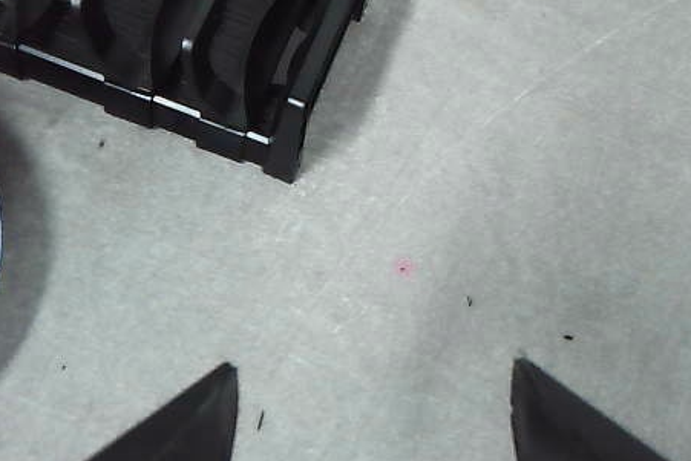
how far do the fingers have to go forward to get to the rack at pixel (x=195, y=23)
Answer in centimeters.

18.6 centimeters

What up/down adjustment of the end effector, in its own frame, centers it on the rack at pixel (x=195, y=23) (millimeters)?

up 44 millimeters

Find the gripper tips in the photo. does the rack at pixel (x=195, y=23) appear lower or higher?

higher

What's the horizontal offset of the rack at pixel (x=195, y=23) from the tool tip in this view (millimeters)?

left 73 millimeters

